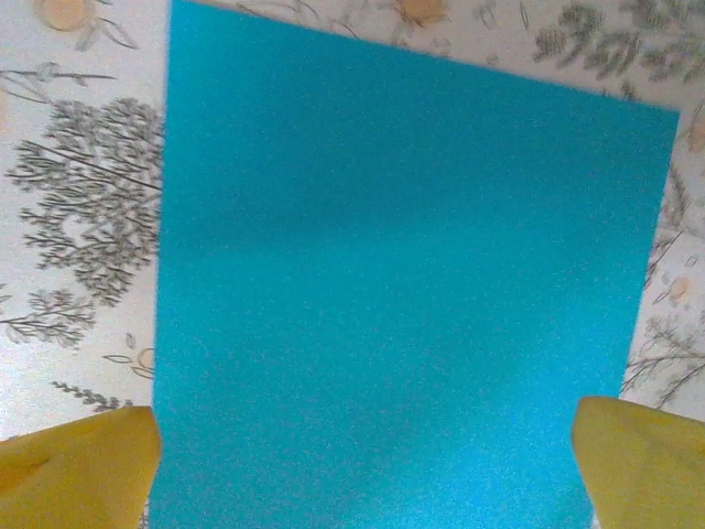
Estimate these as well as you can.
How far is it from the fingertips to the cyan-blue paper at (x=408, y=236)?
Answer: It measures 0.076 m.
